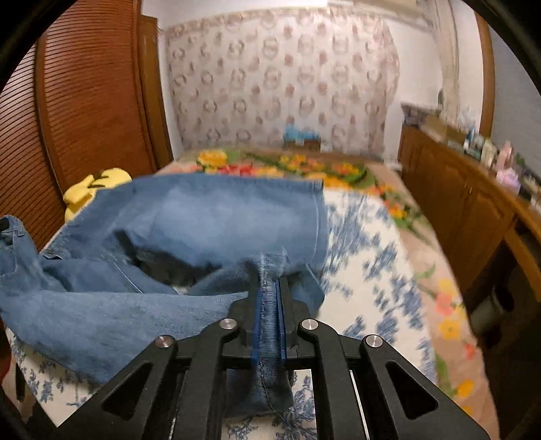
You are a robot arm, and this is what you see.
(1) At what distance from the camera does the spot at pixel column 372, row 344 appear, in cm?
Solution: approx. 6.6 centimeters
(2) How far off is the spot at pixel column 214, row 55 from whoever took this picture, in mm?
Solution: approx. 1496 millimeters
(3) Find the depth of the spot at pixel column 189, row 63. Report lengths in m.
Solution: approx. 1.547 meters
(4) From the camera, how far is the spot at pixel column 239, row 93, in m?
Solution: approx. 1.732 meters
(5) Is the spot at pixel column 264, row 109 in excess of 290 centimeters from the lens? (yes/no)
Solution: no
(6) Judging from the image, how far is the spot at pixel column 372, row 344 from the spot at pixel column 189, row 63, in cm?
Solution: approx. 245.6 centimeters
